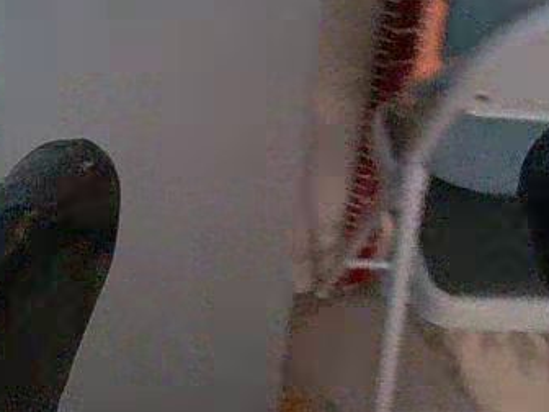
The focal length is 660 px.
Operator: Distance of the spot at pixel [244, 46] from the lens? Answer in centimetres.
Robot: Depth: 36.9 cm.
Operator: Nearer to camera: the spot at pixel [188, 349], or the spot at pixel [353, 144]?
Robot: The spot at pixel [188, 349], I think.
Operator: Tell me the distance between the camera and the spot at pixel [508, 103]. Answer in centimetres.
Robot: Somewhere near 54.5 cm.
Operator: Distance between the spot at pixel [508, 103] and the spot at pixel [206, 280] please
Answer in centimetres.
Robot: 28.7 cm or so.
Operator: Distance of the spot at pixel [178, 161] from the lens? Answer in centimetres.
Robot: About 39.6 cm from the camera.
